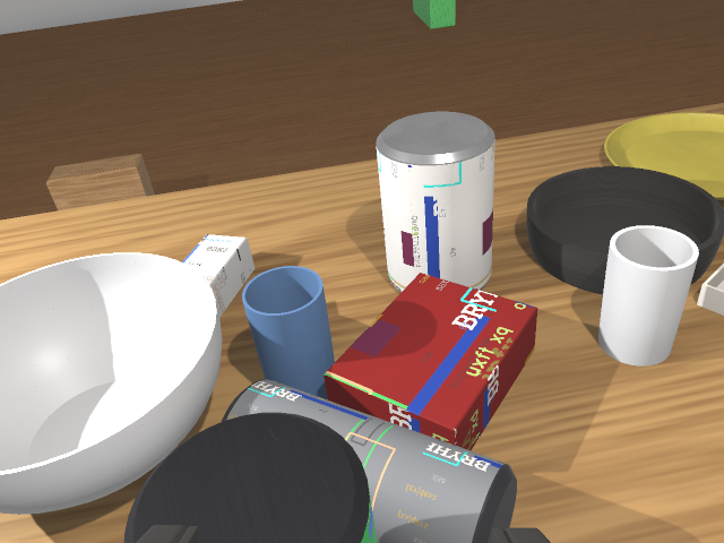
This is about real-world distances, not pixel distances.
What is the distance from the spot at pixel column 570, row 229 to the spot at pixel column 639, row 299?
15 cm
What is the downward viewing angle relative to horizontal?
35 degrees
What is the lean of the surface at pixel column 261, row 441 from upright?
90 degrees
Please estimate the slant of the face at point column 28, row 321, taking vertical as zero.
19 degrees
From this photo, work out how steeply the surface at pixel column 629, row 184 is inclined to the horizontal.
86 degrees
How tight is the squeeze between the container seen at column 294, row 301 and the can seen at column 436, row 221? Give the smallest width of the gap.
8 cm
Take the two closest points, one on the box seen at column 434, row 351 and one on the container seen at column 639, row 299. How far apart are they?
4 cm
